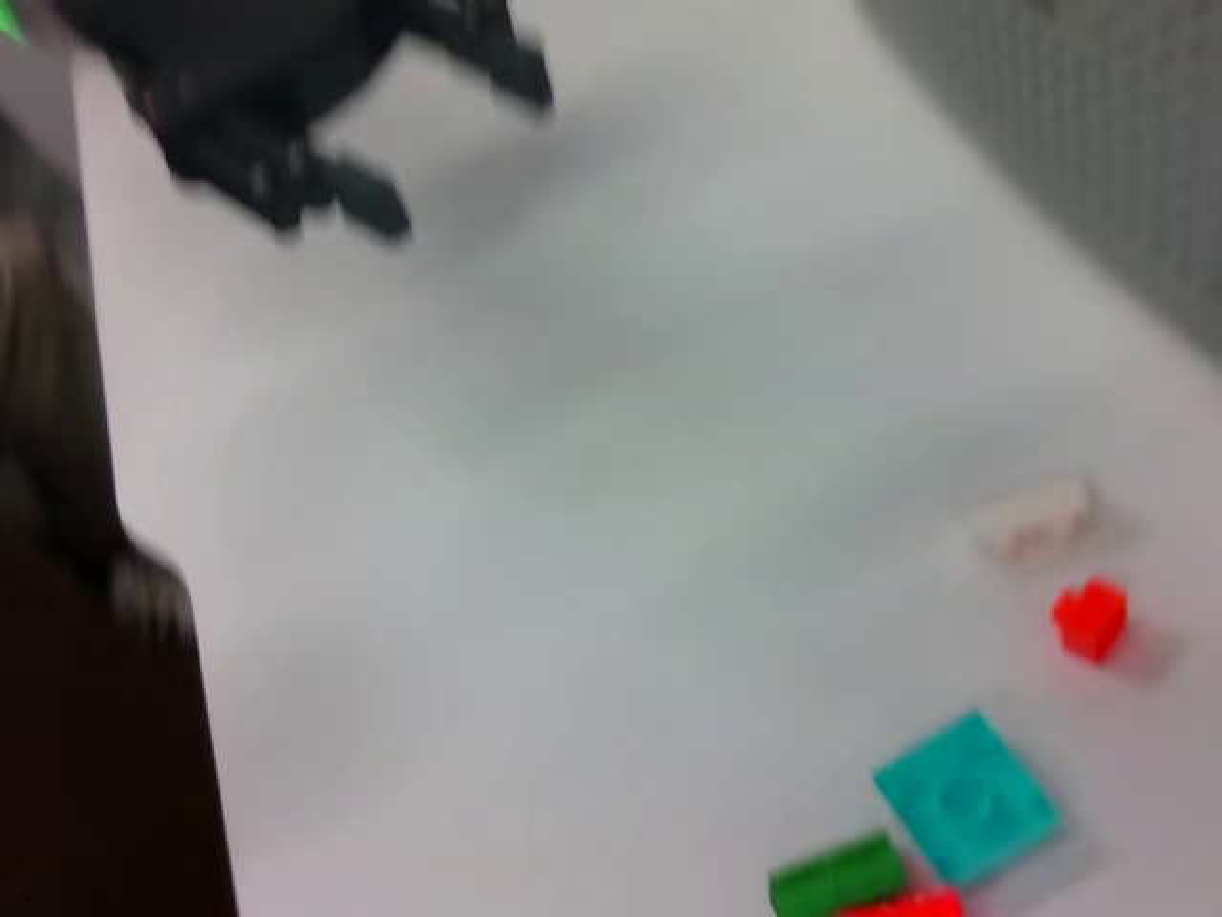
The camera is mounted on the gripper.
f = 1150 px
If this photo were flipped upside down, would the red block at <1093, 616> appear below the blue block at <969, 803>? yes
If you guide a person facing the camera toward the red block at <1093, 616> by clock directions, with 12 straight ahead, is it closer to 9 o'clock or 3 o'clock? 9 o'clock
